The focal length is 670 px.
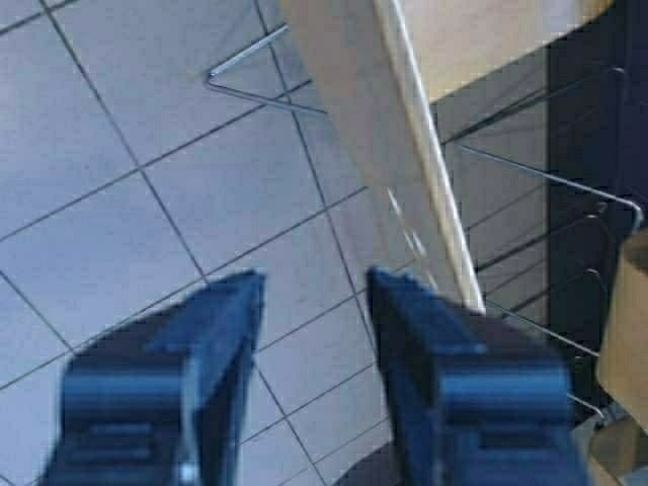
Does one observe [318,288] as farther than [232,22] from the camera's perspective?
Yes

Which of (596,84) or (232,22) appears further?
(596,84)

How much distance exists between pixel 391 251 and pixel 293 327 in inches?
11.25

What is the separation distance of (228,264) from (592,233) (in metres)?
1.053

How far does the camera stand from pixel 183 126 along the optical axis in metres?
1.128

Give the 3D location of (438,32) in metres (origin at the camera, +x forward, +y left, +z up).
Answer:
(0.744, -0.125, 0.255)

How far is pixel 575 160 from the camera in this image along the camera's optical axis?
164.4 cm

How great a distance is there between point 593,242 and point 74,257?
4.509ft

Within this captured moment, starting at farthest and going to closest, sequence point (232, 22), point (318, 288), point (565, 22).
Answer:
point (318, 288)
point (232, 22)
point (565, 22)

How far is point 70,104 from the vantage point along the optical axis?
1021 millimetres

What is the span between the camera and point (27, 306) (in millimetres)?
1199

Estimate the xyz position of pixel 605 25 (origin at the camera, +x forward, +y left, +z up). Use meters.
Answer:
(1.416, -0.591, 0.499)

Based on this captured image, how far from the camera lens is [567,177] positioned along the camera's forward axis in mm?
1666

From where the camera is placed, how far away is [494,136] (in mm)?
1471

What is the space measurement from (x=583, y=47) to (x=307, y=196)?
2.213 ft

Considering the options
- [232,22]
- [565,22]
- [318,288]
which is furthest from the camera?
[318,288]

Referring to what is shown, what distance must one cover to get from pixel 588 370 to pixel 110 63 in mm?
1793

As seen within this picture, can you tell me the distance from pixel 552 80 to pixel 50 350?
3.834 ft

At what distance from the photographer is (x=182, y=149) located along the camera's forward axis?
1153mm

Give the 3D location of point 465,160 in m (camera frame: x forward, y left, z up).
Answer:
(1.477, -0.307, 0.224)

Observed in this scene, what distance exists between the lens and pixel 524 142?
1.526 meters

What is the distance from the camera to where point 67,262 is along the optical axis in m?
1.181

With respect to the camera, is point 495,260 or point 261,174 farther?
point 495,260
